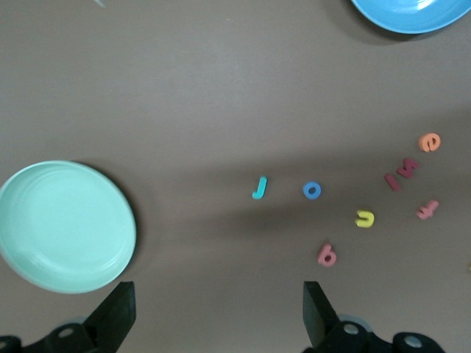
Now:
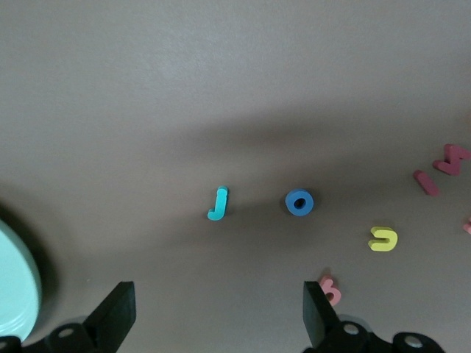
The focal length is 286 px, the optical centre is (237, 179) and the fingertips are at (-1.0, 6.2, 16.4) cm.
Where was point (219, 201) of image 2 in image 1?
[260, 186]
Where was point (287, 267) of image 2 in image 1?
[301, 235]
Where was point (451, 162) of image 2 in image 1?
[407, 170]
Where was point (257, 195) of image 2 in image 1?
[285, 183]
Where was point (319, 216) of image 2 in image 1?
[324, 200]
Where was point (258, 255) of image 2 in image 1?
[282, 225]
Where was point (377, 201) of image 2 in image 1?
[361, 192]
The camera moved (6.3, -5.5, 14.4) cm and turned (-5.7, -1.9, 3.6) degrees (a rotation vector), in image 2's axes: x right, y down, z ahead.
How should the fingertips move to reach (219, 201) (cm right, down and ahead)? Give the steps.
Match in image 1: (260, 186)
Lens distortion: small
With the camera's turn undone = (260, 186) rotated by (5.7, 1.9, -3.6) degrees = (269, 156)
Parallax in x = 269 − 219 = 50 px
Pixels from centre = 269 − 237 = 32 px
Depth = (focal length × move right − pixels from centre × move ahead) / parallax = (286 × 6.3 − 32 × 14.4) / 50 = (1801.8 − 460.8) / 50 = 1341 / 50 = 26.8 cm
Right of the camera = (x − centre x) × depth / focal length = (219 − 237) × 26.8 / 286 = -1.7 cm
Down from the camera = (y − centre y) × depth / focal length = (201 − 179) × 26.8 / 286 = 2.1 cm
Offset = (right, down, depth) − fingertips = (-1.7, 2.1, 26.8) − (-1.0, 6.2, 16.4) = (-0.7, -4.1, 10.4) cm
Would closing now pinch that exact spot? no
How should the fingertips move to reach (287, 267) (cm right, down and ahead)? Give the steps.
Match in image 1: (301, 235)
Lens distortion: small
With the camera's turn undone = (301, 235) rotated by (5.7, 1.9, -3.6) degrees = (313, 202)
Parallax in y = 202 − 267 = -65 px
Pixels from centre = 202 − 179 = 23 px
Depth = (focal length × move down − pixels from centre × move ahead) / parallax = (286 × (-5.5) − 23 × 14.4) / (-65) = (-1573 − 331.2) / (-65) = -1904.2 / (-65) = 29.3 cm
Right of the camera = (x − centre x) × depth / focal length = (287 − 237) × 29.3 / 286 = 5.1 cm
Down from the camera = (y − centre y) × depth / focal length = (267 − 179) × 29.3 / 286 = 9.0 cm
Offset = (right, down, depth) − fingertips = (5.1, 9.0, 29.3) − (-1.0, 6.2, 16.4) = (6.1, 2.8, 12.9) cm
Would closing now pinch that exact spot? no
